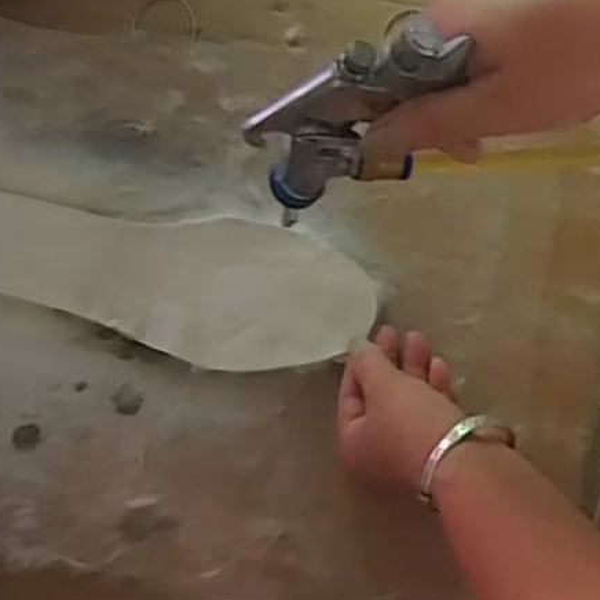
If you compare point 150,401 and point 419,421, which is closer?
point 419,421

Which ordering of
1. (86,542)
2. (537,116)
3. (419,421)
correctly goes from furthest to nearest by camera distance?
1. (86,542)
2. (419,421)
3. (537,116)

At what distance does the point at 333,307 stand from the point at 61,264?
176 mm

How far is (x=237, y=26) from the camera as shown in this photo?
0.617 metres

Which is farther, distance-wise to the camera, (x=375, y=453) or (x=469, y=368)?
(x=469, y=368)

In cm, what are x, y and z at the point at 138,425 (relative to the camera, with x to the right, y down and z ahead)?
(-10.2, 8.0, 53.5)

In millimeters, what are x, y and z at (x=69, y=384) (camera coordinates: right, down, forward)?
(-147, 54, 541)

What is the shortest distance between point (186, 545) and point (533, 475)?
218mm

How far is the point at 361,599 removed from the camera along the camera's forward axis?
0.500 metres

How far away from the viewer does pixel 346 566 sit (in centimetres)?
50.6

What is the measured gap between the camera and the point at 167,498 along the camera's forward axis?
1.715 ft

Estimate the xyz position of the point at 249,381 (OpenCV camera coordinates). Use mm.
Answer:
(-32, 52, 539)

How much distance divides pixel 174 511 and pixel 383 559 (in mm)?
131

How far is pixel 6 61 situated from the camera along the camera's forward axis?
23.45 inches

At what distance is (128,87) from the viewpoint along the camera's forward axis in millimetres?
585

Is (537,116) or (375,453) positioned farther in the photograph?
(375,453)

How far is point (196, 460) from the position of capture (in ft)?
1.735

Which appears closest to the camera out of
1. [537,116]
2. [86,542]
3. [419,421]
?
[537,116]

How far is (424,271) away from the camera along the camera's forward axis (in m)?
0.547

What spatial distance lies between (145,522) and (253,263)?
0.174 meters

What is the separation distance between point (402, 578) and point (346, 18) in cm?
38.1

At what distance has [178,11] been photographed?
0.623 m

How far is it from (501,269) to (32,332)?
307mm
